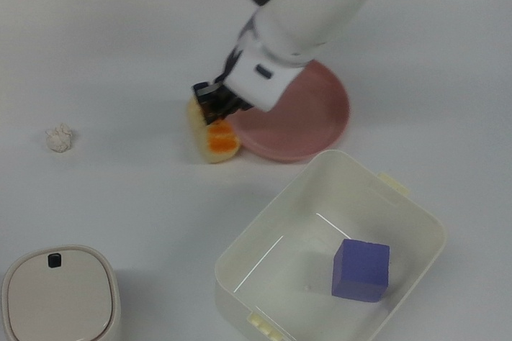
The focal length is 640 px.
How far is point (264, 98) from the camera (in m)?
0.736
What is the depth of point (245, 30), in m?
0.756
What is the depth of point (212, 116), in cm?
92.6
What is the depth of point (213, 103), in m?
0.899
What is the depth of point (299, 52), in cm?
71.8
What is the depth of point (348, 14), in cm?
65.7
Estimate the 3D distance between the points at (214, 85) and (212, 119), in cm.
8.8
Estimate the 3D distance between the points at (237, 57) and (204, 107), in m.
0.144
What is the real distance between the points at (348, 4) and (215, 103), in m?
0.288
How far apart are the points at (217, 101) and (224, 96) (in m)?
0.037
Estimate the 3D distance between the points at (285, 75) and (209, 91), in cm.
13.2
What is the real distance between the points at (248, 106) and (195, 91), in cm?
10.1
